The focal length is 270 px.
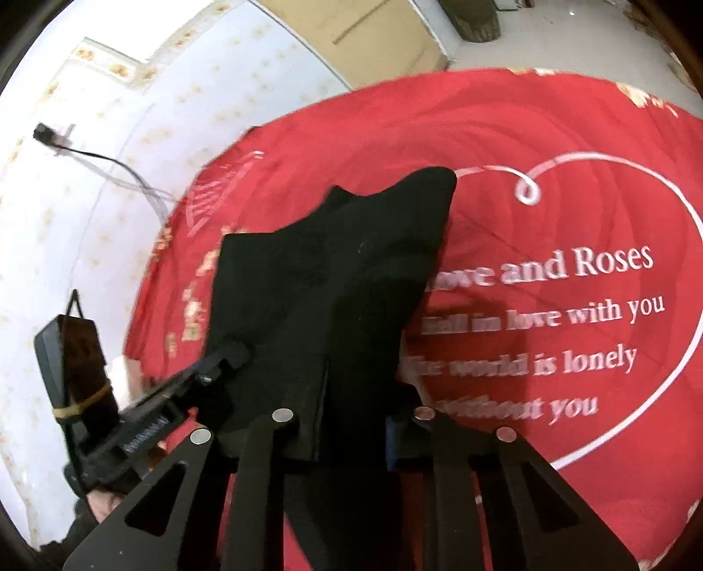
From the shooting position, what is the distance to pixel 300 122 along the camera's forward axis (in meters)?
0.386

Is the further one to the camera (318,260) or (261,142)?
(261,142)

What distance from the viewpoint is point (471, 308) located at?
0.135 metres

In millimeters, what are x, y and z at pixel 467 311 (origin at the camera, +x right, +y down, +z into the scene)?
(64, 9, 136)

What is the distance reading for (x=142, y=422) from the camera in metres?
0.095

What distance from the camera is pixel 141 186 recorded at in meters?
0.450

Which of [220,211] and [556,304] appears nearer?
[556,304]

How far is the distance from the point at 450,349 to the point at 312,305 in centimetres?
9.0

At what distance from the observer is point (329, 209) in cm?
19.7

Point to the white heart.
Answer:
(686,272)

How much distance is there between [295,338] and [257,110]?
697mm

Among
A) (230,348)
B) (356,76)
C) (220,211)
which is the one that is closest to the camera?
(230,348)

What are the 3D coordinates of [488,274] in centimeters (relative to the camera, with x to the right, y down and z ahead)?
(7.5, -1.1, 13.3)

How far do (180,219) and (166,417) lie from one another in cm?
55.3

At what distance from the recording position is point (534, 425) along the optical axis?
96 millimetres

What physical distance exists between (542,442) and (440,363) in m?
0.072

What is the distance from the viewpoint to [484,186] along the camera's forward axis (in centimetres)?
14.4

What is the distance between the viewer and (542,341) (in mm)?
106
